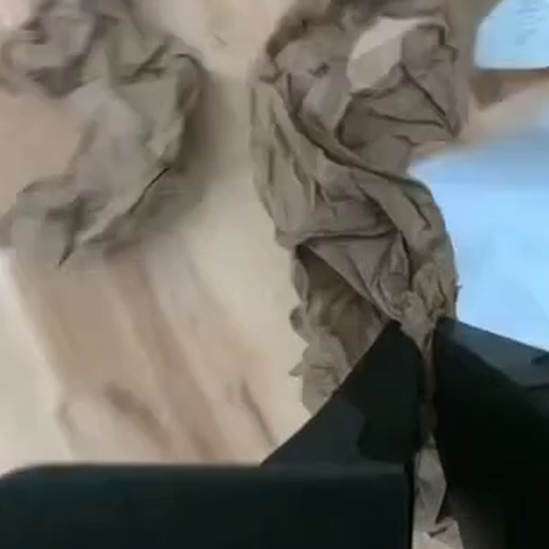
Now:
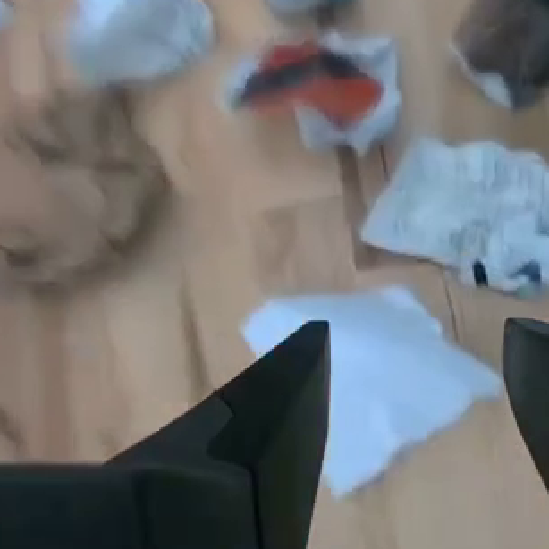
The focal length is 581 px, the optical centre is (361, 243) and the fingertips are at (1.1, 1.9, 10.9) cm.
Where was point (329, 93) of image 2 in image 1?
out of view
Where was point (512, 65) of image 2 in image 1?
out of view
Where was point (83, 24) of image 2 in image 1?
out of view
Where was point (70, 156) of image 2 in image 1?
[79, 74]
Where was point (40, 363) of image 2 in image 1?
[139, 330]
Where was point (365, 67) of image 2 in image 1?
out of view
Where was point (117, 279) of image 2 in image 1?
[187, 210]
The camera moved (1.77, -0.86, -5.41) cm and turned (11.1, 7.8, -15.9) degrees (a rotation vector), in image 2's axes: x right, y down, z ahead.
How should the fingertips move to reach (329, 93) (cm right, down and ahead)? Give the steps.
Same point in image 1: out of view, so can't triangulate
Depth by eye ≈ 20.5 cm
Right of the camera = (x − centre x) × depth ÷ focal length = (329 − 361) × 20.5 ÷ 581 = -1.1 cm
Down from the camera = (y − centre y) × depth ÷ focal length = (93 − 243) × 20.5 ÷ 581 = -5.3 cm
From the fingertips = (right, down, depth) − fingertips = (-1.1, -5.3, 20.5) − (1.1, 1.9, 10.9) = (-2.2, -7.2, 9.6) cm
Is that point where the fingertips would close? no
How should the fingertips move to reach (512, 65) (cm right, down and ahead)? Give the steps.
Same point in image 1: out of view, so can't triangulate
Depth by eye ≈ 22.7 cm
Right of the camera = (x − centre x) × depth ÷ focal length = (512 − 361) × 22.7 ÷ 581 = 5.9 cm
Down from the camera = (y − centre y) × depth ÷ focal length = (65 − 243) × 22.7 ÷ 581 = -7.0 cm
From the fingertips = (right, down, depth) − fingertips = (5.9, -7.0, 22.7) − (1.1, 1.9, 10.9) = (4.8, -8.9, 11.8) cm
Is that point where the fingertips would close? no
